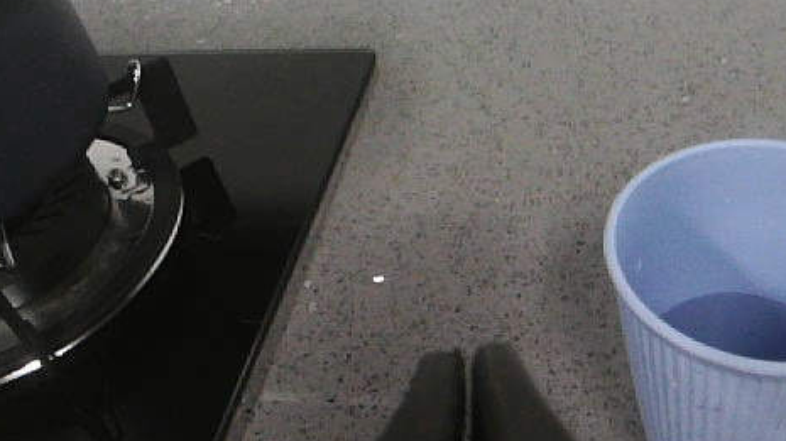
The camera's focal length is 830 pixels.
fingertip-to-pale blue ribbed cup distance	179 mm
